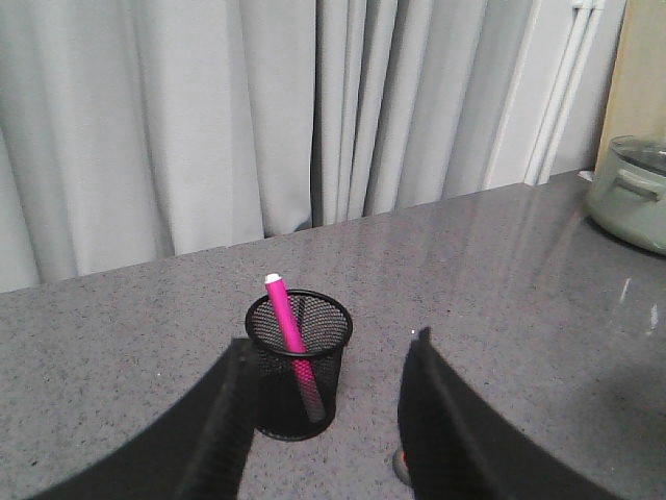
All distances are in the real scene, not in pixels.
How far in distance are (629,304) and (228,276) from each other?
525 mm

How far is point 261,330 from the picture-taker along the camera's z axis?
16.31 inches

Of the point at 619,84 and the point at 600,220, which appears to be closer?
the point at 600,220

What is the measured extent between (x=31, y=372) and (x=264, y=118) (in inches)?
15.41

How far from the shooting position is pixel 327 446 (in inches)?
16.85

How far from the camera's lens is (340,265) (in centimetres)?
68.6

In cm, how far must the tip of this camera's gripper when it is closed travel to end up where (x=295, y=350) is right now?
29.9

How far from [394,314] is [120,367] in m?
0.300

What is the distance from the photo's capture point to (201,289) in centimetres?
60.0

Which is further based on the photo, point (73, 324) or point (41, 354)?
point (73, 324)

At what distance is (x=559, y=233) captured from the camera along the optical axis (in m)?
0.858

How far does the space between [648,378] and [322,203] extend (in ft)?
1.572

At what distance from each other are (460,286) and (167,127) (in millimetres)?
415

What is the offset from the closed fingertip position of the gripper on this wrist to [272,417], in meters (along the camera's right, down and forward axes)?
(-0.050, 0.121, 0.307)

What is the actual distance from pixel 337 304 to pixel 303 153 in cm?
34.3

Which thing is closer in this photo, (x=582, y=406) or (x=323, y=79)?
(x=582, y=406)

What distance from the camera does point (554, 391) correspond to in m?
0.523

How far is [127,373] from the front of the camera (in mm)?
474

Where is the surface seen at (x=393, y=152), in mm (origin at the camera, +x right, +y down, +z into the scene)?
(97, -123, 822)

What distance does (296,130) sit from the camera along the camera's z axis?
712 millimetres

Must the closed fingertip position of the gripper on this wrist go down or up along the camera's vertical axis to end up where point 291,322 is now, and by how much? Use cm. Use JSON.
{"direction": "down", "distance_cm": 4.2}

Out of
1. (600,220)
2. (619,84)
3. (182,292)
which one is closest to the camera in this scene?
(182,292)

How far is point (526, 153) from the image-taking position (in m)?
1.030

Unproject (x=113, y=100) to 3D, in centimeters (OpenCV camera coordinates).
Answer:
(-22.3, -13.1, 52.6)

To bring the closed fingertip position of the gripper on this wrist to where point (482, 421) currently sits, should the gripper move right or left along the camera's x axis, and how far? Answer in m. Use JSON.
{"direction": "right", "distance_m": 0.023}

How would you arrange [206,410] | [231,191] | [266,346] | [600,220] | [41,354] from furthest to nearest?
[600,220]
[231,191]
[41,354]
[266,346]
[206,410]

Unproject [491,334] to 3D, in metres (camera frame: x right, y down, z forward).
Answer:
(0.182, 0.121, 0.592)
